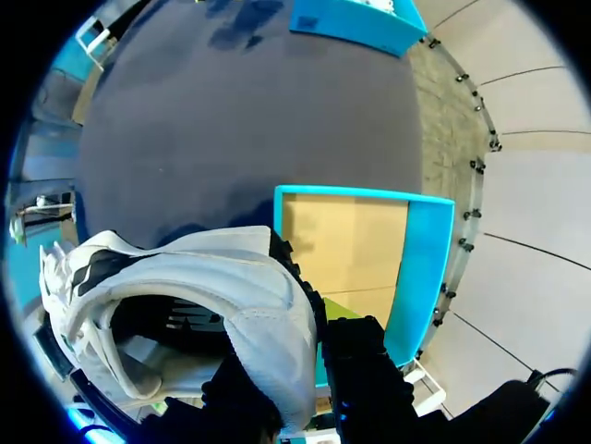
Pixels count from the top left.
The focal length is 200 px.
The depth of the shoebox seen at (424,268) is 34.5 centimetres.
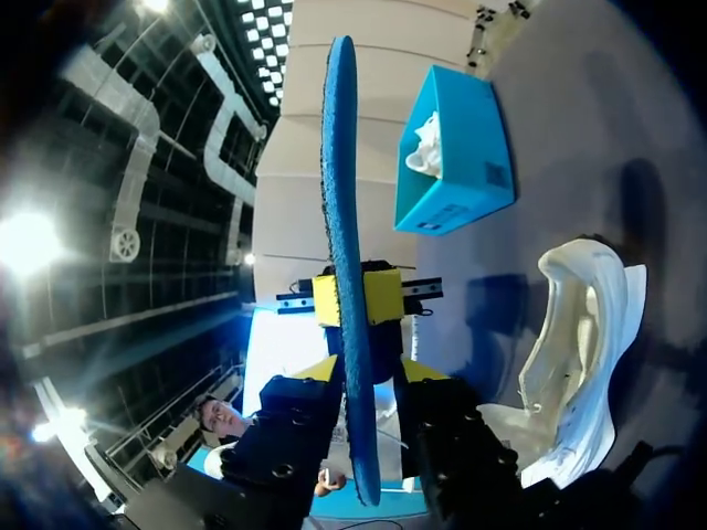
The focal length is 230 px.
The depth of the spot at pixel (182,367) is 365.7 centimetres.
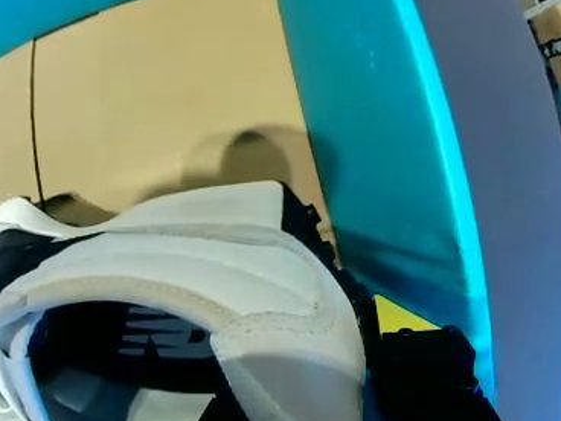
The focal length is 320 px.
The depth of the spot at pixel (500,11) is 25.5 centimetres.
